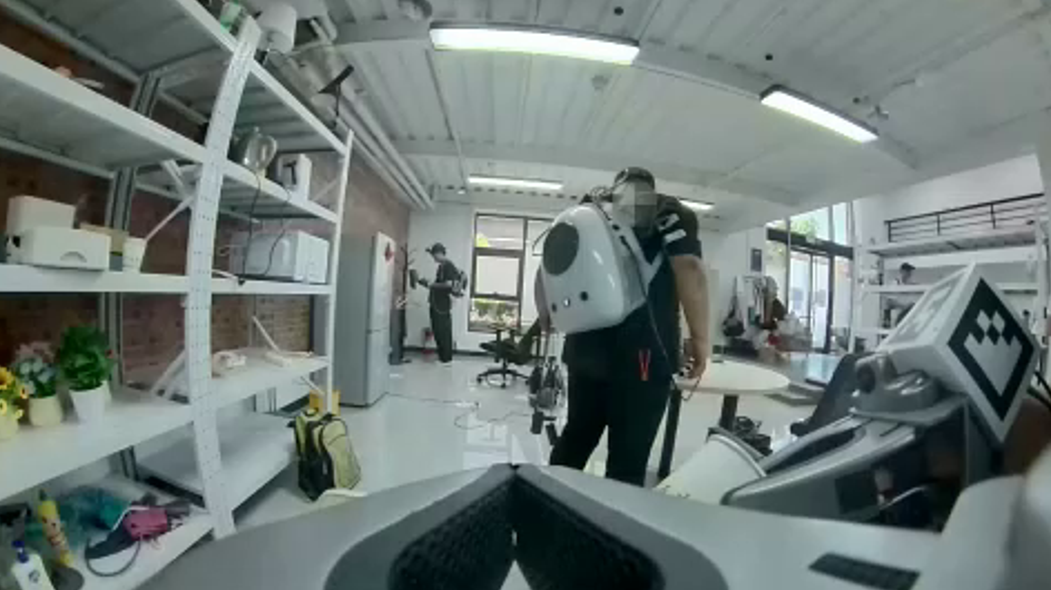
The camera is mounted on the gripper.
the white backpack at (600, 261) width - 32.5 centimeters
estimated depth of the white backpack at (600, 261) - 96.1 centimeters
